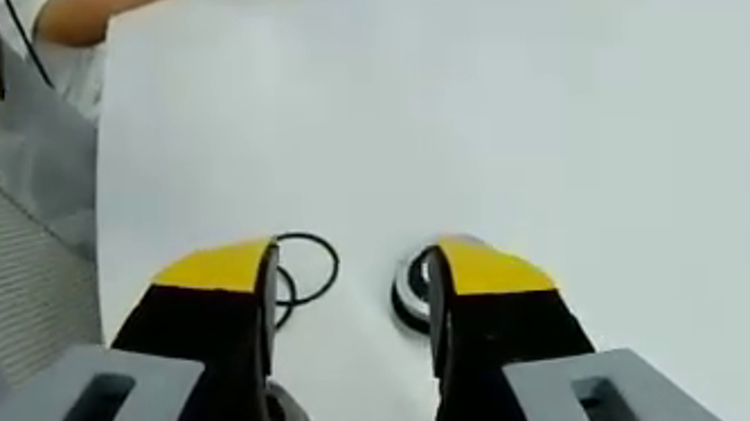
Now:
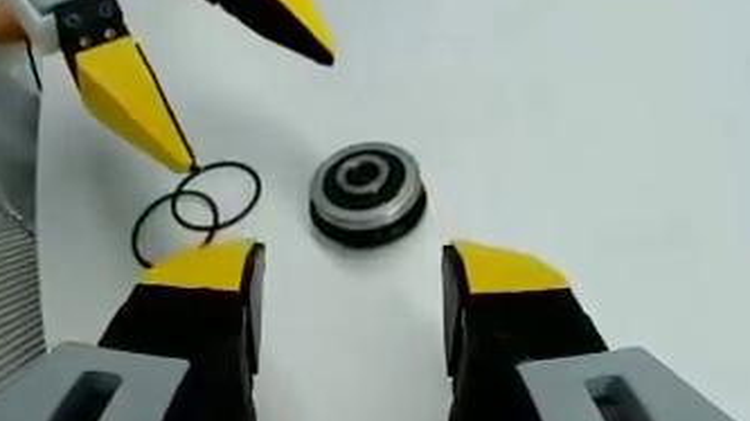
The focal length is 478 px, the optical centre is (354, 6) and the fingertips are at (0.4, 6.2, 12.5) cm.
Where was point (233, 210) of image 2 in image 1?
[312, 287]
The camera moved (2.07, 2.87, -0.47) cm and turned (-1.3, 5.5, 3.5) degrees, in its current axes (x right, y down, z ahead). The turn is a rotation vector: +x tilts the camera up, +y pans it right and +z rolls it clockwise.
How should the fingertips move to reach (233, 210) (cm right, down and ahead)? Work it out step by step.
Same point in image 1: (312, 287)
Lens distortion: too large to triangulate
Depth ≈ 18.5 cm
Right of the camera ≈ -5.1 cm
Down from the camera ≈ 8.6 cm
Offset = (right, down, depth) - fingertips = (-5.1, 8.6, 18.5) - (0.4, 6.2, 12.5) = (-5.5, 2.4, 6.0) cm
Between the fingers? no
